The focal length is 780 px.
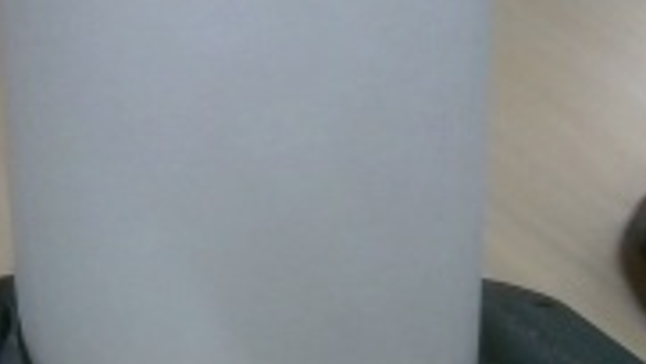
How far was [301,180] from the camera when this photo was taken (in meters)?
0.068

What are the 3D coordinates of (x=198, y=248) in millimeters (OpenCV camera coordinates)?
(-11, 6, 67)

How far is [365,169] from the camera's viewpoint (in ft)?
0.231

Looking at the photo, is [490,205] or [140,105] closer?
[140,105]

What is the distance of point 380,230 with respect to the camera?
0.072 meters

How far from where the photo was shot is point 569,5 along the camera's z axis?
0.458 metres

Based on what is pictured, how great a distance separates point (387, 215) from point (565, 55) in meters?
0.353

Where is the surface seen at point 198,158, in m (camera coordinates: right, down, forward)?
(-0.011, -0.002, 0.067)

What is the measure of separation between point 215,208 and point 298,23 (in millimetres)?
17

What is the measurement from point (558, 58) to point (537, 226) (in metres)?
0.140

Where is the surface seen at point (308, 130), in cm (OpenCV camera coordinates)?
(-0.1, -0.4, 6.8)

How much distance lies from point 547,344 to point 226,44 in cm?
4.5

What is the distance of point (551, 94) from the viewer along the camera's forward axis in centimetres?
36.9

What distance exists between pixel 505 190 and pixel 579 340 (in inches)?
8.70

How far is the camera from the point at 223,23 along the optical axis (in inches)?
2.59

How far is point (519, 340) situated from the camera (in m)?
0.086

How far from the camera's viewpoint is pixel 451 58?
76 millimetres

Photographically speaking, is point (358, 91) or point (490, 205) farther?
point (490, 205)

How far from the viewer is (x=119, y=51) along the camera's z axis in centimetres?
6.7

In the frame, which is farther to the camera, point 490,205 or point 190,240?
point 490,205
